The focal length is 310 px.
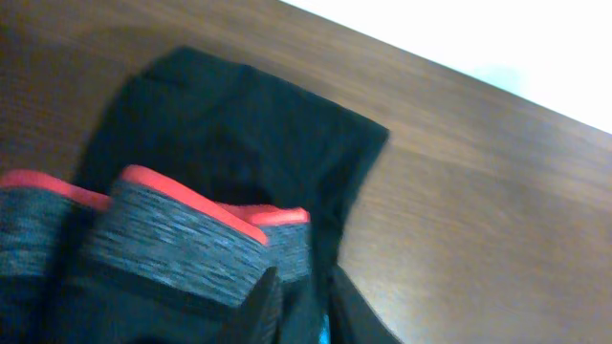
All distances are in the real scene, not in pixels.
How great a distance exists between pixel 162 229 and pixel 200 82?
0.555 feet

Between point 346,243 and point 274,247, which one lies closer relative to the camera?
point 274,247

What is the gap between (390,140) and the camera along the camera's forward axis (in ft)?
1.359

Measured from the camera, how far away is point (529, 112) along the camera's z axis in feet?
1.675

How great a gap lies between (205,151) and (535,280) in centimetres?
49.9

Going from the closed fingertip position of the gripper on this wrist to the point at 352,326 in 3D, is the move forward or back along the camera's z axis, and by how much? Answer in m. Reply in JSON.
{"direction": "back", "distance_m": 0.034}

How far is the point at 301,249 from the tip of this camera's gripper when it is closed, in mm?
112

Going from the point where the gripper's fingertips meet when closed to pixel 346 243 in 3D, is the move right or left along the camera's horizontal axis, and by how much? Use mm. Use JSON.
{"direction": "right", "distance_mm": 49}

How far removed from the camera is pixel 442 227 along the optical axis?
417 mm

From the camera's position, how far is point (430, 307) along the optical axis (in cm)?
39.0

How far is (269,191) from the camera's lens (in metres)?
0.241

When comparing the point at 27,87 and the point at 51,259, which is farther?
the point at 27,87

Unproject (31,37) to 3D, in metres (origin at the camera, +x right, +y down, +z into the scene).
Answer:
(-0.270, -0.133, 0.303)

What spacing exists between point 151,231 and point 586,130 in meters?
0.710

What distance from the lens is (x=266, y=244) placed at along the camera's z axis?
184 millimetres

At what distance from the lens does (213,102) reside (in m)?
0.268

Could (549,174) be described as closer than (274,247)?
No

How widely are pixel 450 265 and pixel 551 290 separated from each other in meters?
0.187

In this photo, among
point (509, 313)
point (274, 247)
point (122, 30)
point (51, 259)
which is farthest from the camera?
point (509, 313)

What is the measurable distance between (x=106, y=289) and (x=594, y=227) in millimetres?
681

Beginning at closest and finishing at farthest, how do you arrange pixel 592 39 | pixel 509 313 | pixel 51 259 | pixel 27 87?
pixel 51 259 → pixel 27 87 → pixel 592 39 → pixel 509 313

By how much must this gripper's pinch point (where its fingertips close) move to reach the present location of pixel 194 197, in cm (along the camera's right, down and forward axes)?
(-5.5, -2.1, 6.0)

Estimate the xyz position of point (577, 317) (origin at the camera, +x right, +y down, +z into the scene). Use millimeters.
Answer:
(409, 219, 464)

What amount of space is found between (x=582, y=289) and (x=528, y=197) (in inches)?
6.58

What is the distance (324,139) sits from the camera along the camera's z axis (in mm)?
292

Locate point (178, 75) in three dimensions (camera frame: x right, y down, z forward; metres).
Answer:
(-0.111, -0.085, 0.269)

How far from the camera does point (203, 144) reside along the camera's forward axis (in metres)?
0.246
